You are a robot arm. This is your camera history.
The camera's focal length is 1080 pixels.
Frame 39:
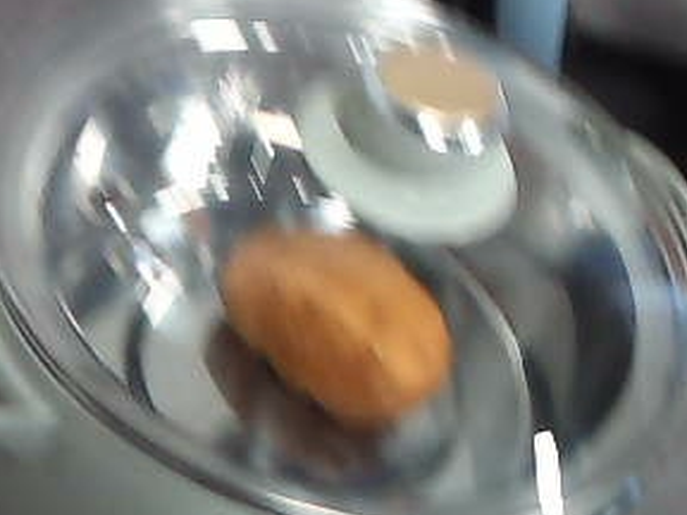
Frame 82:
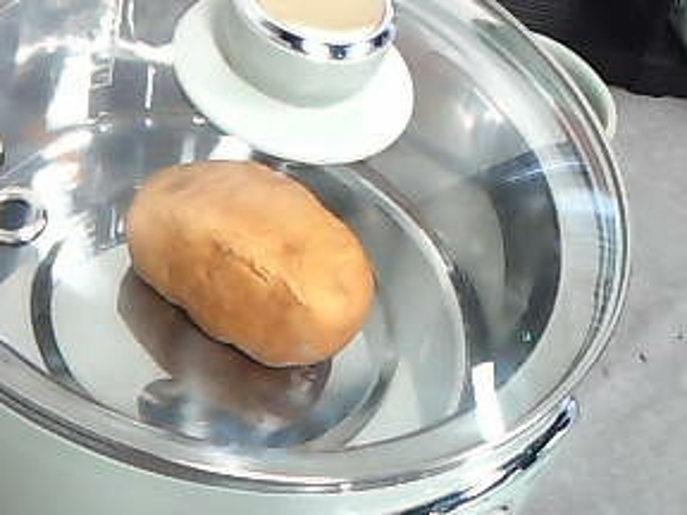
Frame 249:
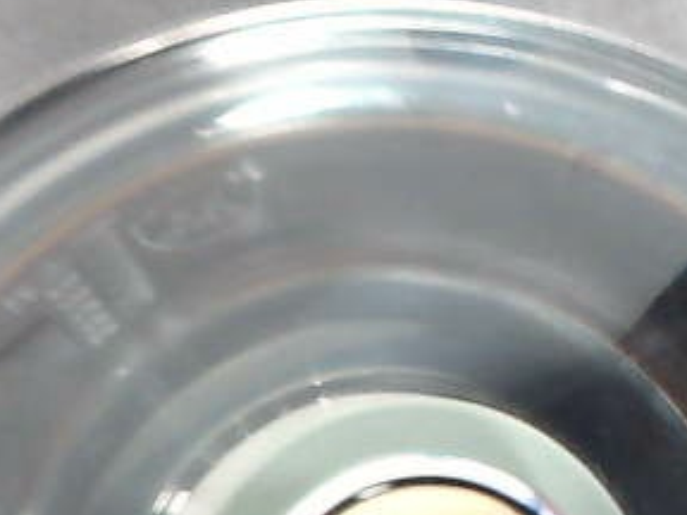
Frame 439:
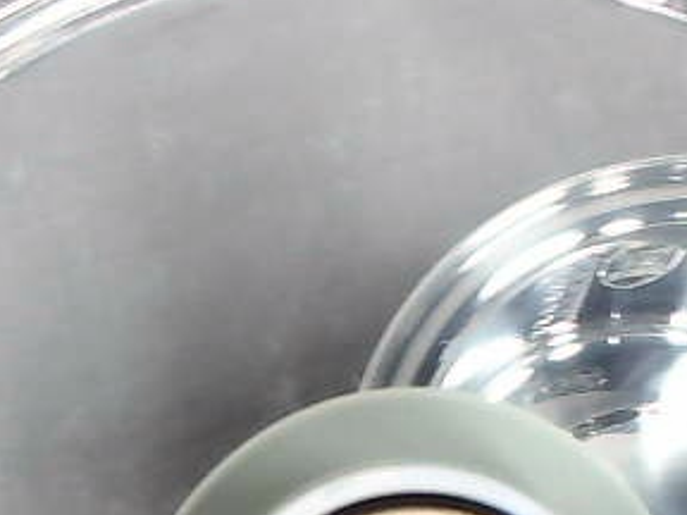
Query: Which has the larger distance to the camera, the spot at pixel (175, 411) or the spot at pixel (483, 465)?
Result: The spot at pixel (175, 411)
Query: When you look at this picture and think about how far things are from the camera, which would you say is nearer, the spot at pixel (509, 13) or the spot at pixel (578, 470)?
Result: The spot at pixel (578, 470)
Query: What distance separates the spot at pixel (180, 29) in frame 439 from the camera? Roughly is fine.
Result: About 22 in
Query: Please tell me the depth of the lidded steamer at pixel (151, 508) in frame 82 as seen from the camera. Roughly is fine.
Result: About 11 in
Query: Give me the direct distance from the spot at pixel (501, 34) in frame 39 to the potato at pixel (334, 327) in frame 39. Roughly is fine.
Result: About 9 in
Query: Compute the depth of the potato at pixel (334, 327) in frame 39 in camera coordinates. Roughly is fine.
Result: About 15 in
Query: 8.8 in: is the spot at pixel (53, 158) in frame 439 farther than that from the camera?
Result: Yes
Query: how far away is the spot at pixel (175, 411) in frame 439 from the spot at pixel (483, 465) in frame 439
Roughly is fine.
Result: About 14 in
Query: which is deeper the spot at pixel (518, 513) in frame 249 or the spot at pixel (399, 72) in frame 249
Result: The spot at pixel (399, 72) in frame 249
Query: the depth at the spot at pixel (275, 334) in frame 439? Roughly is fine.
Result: About 19 in
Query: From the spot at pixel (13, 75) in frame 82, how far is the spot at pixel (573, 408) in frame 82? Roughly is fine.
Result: About 9 in
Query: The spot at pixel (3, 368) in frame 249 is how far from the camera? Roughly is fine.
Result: About 9 in
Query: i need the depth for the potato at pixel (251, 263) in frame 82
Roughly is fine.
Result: About 14 in
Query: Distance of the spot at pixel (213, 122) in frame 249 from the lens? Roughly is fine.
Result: About 8 in
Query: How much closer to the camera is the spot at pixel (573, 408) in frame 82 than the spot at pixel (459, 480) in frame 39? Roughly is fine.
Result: 4 in
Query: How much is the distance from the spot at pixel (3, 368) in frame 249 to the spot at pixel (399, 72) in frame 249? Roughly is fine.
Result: About 4 in
